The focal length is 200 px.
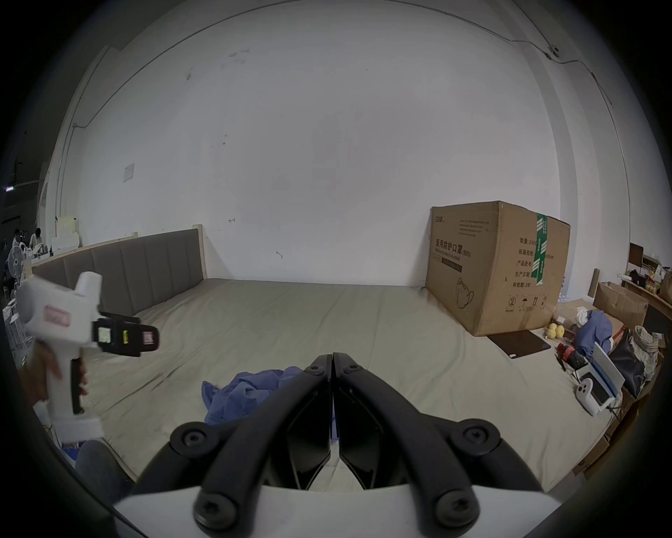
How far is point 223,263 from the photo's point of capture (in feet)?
4.055

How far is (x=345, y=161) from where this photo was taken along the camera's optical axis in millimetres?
1039

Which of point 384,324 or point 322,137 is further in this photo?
point 322,137

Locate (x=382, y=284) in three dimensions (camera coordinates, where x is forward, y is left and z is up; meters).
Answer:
(1.209, -0.286, -0.091)

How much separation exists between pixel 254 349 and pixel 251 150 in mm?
1155

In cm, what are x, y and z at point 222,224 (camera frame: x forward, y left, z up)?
(117.4, 75.9, 30.3)

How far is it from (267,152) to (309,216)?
19.60 inches

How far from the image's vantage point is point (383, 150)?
100.2 cm

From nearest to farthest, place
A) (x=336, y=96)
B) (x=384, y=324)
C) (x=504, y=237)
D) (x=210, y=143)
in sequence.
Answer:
(x=504, y=237) → (x=384, y=324) → (x=336, y=96) → (x=210, y=143)

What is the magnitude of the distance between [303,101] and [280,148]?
349mm

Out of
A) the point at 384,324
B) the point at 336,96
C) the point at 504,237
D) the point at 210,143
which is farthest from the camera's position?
the point at 210,143

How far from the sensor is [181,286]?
0.967 meters

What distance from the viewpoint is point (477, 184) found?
984 mm

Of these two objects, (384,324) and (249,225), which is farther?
(249,225)

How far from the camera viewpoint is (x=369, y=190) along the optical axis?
107.5 centimetres

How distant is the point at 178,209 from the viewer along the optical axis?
1.156 m

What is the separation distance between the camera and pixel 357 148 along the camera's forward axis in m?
1.010

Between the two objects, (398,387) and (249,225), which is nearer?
(398,387)

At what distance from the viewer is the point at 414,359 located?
0.515 m

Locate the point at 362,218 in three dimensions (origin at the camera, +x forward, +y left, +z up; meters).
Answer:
(1.119, -0.151, 0.296)

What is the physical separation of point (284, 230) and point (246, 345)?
773 millimetres

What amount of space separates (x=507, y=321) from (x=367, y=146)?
1.129 m

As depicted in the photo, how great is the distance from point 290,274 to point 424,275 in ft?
2.778
